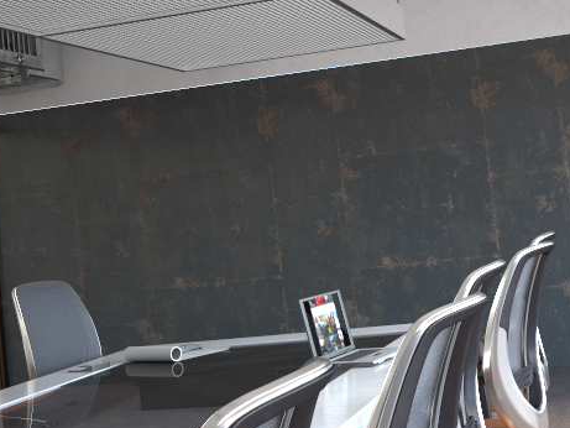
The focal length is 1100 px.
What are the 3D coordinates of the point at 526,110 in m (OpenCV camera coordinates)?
(1.88, -0.80, 8.40)

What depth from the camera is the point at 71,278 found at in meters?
9.68

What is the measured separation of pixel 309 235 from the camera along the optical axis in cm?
899

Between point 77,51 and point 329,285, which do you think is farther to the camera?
point 77,51

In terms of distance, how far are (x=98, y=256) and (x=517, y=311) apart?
19.4ft

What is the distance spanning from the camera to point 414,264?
28.6ft

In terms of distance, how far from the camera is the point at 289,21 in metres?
5.36

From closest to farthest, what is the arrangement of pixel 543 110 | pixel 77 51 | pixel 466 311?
pixel 466 311
pixel 543 110
pixel 77 51

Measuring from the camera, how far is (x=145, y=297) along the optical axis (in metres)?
9.46

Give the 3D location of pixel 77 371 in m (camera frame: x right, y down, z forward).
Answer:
(-0.96, 0.73, 5.28)

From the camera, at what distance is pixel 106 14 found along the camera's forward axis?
4761 millimetres

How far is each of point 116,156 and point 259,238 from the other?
4.77 ft

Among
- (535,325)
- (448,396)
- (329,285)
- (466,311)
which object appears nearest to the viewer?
(466,311)

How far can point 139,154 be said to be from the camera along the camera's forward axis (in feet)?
31.0

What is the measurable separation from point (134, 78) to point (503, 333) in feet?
20.0

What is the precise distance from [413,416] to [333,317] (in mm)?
2325

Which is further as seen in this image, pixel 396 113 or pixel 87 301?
pixel 87 301

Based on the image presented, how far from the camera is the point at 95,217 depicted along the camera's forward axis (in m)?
9.59

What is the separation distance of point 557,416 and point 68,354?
2.88 m

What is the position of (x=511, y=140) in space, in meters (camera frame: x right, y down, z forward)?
(1.77, -0.57, 8.45)

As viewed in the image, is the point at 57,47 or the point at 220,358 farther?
the point at 57,47

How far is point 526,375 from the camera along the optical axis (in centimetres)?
410

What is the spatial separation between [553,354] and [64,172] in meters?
4.41
